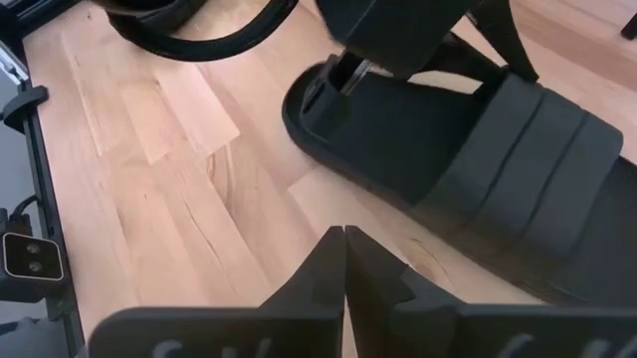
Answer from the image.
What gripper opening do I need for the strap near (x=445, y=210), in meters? around 0.024 m
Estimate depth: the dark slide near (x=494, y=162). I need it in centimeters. around 17.6 cm
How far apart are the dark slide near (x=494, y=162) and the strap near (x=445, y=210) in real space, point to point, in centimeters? around 3.7 cm
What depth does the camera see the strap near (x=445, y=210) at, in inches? around 7.2 in
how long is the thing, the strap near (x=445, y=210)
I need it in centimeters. around 10.0 cm
